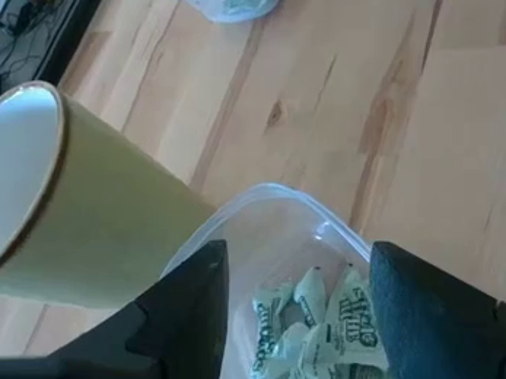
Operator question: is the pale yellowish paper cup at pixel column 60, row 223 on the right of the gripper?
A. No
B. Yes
A
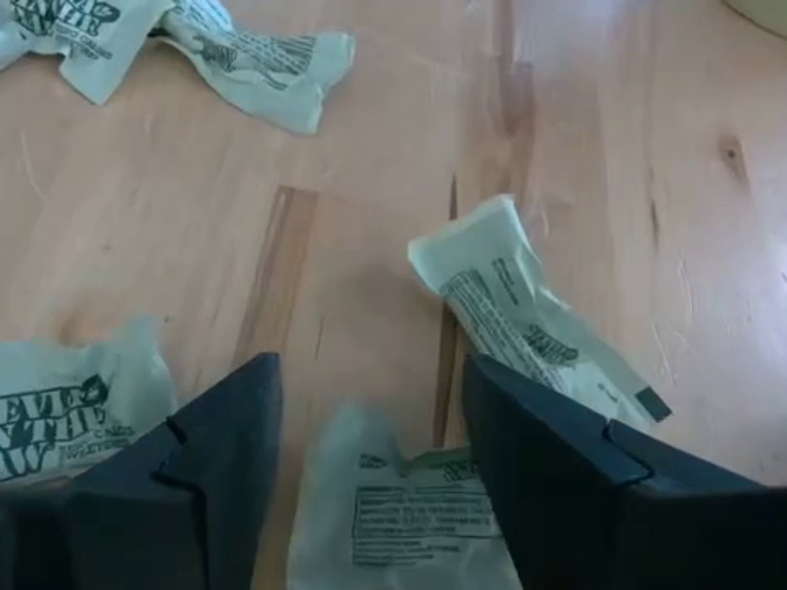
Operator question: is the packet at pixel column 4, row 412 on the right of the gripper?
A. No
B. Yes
A
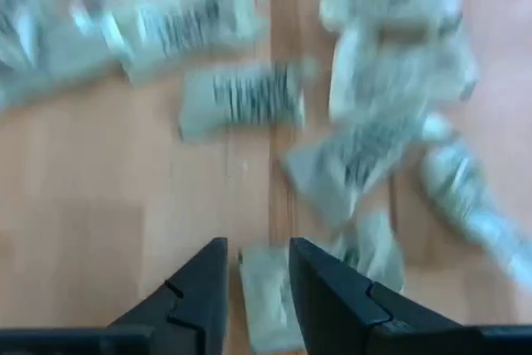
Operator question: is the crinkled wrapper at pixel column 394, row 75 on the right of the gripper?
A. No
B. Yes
B
